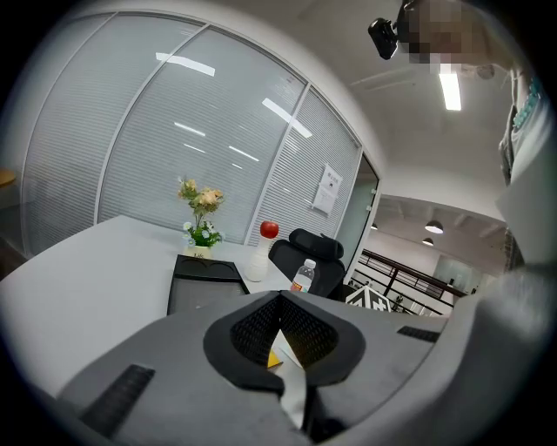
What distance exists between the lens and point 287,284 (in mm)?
623

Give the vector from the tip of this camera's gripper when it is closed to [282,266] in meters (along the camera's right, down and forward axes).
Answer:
(0.006, 0.238, 0.770)

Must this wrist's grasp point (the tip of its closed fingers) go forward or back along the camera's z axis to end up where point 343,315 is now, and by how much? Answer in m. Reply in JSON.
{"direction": "back", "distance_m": 0.052}

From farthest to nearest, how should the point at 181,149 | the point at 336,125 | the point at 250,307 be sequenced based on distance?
the point at 336,125
the point at 181,149
the point at 250,307

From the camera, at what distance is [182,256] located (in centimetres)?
36.9

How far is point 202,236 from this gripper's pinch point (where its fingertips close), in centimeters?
49.7

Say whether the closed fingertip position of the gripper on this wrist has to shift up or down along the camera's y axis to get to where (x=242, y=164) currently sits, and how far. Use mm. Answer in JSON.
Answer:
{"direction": "up", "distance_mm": 481}

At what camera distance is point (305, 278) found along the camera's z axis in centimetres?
45.8

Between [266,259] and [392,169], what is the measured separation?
2.948 m

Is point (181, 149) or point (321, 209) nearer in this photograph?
point (181, 149)

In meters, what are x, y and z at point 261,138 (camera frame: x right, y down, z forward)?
(-0.143, -0.652, 0.886)

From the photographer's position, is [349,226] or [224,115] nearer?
[224,115]

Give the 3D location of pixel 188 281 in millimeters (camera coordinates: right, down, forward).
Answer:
(-248, 157, 295)

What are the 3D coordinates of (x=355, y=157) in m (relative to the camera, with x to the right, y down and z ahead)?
(1.023, -0.911, 1.536)

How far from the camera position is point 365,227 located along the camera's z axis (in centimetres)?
213.2

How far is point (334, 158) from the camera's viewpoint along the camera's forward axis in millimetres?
1330

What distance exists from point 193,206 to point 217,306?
21.70 inches

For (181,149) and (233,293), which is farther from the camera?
(181,149)

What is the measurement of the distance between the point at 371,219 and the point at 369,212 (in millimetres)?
115

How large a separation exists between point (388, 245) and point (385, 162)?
290.6cm

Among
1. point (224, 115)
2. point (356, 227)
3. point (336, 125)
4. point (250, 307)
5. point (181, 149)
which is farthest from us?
point (356, 227)

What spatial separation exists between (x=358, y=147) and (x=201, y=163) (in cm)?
190.8

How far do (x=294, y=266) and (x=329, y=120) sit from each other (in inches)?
60.32

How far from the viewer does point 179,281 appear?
277 millimetres

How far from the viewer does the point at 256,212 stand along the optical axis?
0.992 m

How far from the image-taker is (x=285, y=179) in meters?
1.087

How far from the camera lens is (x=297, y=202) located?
1.205 metres
